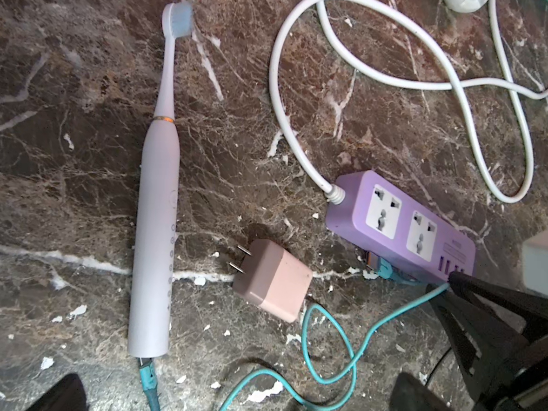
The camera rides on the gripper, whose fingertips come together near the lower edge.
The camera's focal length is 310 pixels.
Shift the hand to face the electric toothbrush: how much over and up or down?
To center the electric toothbrush on the tool axis, the gripper moves 4.7 centimeters left and 1.4 centimeters up.
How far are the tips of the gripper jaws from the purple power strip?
The purple power strip is located 20.2 centimeters from the end effector's fingertips.
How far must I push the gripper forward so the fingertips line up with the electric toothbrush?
Along where the gripper points, the separation between its tips and the electric toothbrush is 11.5 centimeters.
